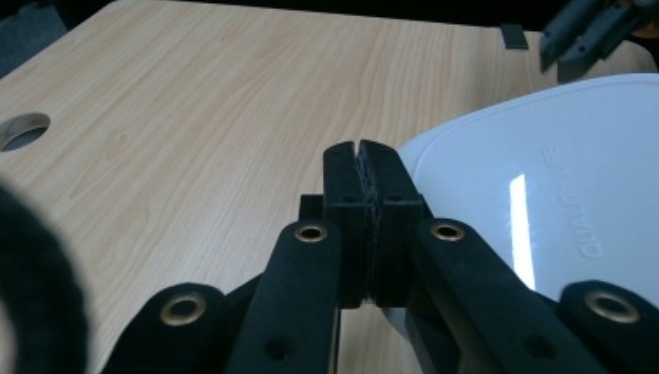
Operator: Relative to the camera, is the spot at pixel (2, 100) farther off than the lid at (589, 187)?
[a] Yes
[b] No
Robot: [a]
